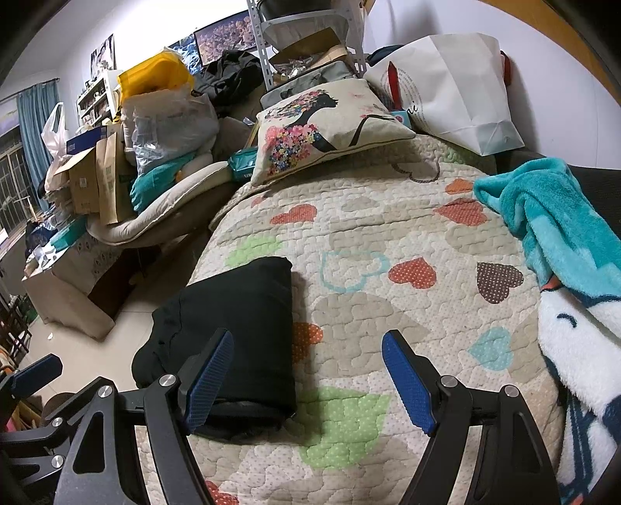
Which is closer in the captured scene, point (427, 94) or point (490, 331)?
point (490, 331)

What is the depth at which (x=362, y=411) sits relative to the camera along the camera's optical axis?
17.7 centimetres

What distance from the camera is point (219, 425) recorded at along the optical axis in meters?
0.166

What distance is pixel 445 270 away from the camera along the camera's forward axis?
28.0 centimetres

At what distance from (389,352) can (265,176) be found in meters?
0.493

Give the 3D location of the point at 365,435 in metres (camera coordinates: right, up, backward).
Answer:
(0.048, -0.139, -0.158)

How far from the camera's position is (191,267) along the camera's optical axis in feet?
3.561

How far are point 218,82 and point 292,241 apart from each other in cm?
95.1

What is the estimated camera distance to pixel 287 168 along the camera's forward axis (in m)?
0.501

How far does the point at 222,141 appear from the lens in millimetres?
803

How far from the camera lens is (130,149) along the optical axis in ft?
2.141

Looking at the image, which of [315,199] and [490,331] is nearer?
[490,331]

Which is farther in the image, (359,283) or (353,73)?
(353,73)

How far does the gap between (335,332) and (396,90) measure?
0.649 m

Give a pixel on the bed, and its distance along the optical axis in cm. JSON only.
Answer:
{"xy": [388, 232], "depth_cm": 36.5}

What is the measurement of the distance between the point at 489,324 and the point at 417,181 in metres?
0.365

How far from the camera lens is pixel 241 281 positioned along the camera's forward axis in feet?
0.871

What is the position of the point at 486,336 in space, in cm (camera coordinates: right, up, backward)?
(19.2, -7.4, -19.5)
